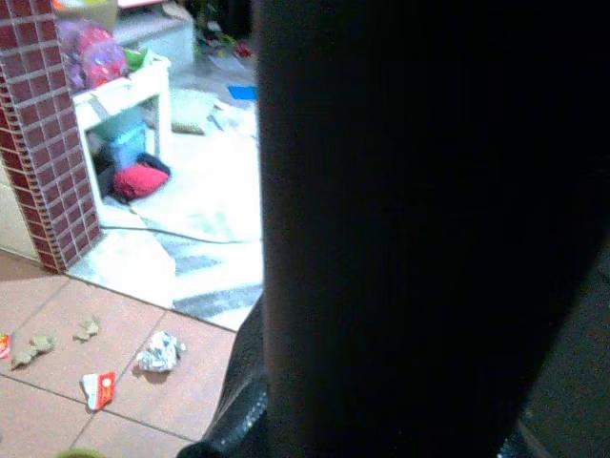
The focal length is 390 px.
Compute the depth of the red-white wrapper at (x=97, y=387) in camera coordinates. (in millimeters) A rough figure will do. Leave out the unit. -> 847
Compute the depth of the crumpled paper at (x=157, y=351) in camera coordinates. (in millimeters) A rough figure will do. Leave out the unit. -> 903
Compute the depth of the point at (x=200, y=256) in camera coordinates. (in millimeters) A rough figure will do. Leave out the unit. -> 1208
